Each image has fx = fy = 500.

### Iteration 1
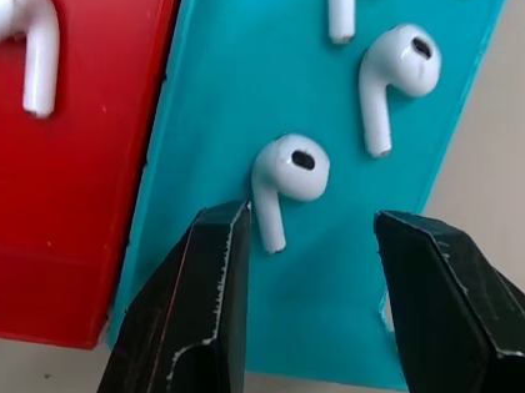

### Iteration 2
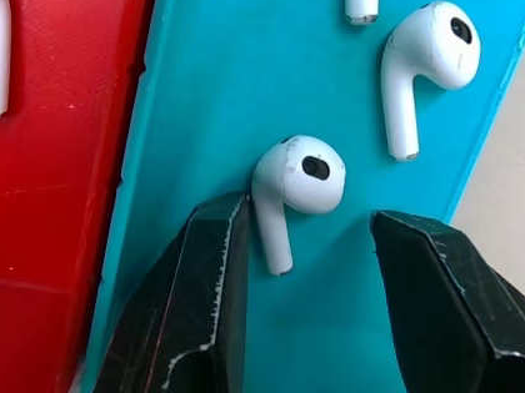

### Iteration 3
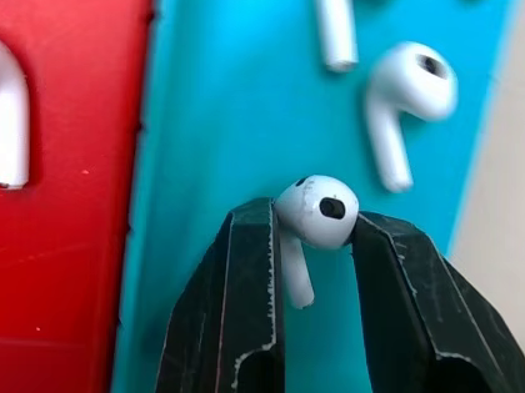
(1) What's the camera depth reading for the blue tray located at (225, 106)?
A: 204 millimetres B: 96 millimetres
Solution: B
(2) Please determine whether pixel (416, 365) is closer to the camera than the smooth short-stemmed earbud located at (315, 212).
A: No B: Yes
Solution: B
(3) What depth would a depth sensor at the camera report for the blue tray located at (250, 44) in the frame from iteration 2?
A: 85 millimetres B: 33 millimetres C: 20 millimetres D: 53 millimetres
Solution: A
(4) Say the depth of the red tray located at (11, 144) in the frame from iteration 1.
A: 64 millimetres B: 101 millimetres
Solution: B
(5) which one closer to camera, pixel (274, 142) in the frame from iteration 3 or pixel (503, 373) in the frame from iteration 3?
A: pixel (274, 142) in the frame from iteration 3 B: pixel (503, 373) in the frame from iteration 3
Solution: B
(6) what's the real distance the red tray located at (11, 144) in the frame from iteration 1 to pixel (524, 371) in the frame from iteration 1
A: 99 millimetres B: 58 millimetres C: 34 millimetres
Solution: A
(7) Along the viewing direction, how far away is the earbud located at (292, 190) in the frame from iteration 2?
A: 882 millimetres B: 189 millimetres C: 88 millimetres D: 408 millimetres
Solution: C
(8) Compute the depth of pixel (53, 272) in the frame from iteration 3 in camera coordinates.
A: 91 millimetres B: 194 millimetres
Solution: A
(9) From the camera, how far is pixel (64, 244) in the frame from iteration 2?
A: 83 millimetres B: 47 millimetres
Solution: A
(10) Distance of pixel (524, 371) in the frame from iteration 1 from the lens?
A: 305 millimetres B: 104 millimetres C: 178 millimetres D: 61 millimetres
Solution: D
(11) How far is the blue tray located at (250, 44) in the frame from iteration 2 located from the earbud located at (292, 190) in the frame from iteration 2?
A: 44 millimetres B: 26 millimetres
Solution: B
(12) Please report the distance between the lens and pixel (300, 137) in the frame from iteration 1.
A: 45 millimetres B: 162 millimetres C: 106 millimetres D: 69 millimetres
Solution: C
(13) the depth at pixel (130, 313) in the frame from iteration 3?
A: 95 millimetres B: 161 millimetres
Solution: A
